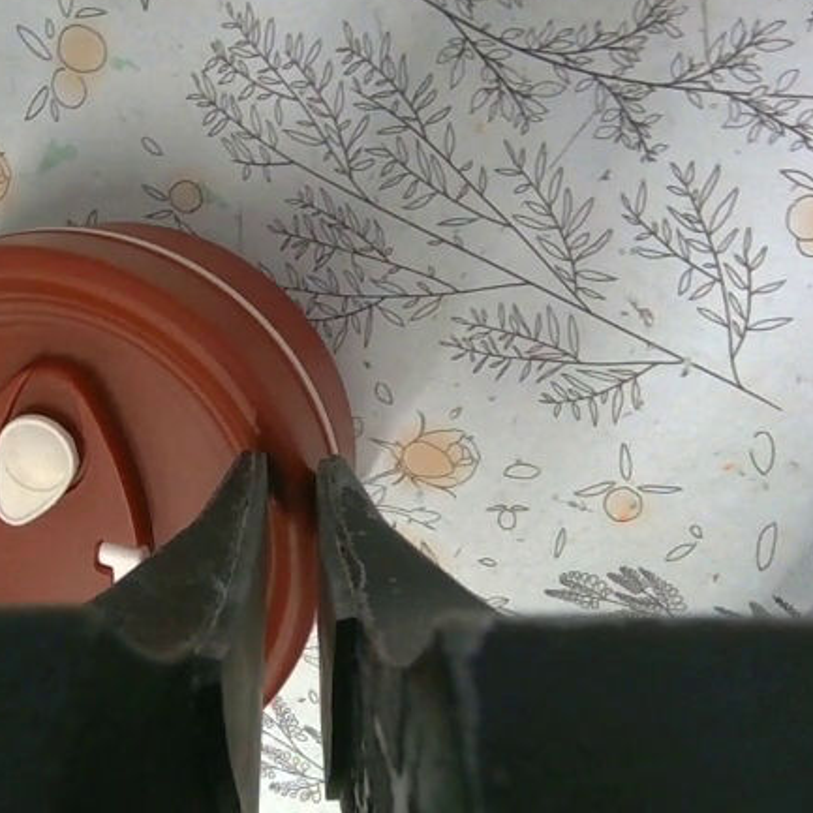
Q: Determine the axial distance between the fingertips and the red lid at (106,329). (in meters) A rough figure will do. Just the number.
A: 0.02
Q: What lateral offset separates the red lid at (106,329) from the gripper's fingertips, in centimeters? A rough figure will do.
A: left: 3
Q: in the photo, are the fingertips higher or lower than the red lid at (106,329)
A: lower
